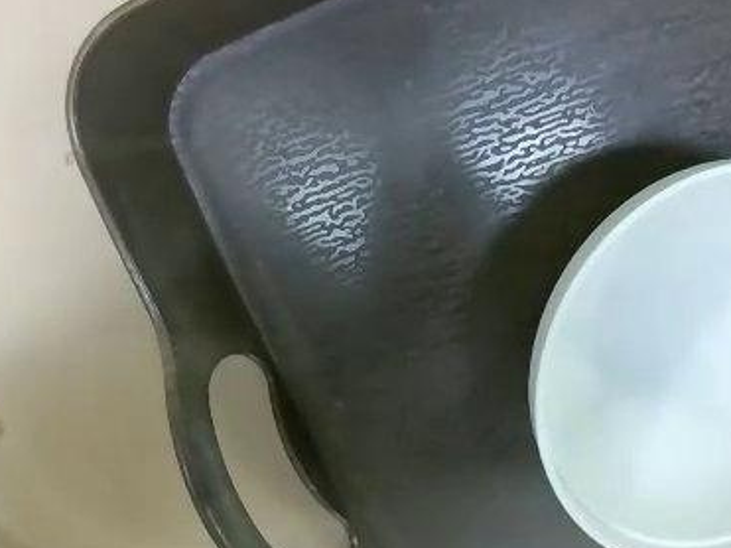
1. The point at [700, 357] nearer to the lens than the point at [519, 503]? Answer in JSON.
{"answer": true}
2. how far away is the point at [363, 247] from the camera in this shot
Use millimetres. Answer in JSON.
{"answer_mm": 210}
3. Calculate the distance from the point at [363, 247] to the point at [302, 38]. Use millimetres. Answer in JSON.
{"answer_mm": 63}
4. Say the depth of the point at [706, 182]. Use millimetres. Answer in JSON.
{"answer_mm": 163}
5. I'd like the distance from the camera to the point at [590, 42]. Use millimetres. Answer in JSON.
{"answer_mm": 193}
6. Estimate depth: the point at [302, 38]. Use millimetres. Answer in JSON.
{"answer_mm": 197}
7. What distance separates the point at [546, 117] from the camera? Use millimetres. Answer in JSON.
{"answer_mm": 197}
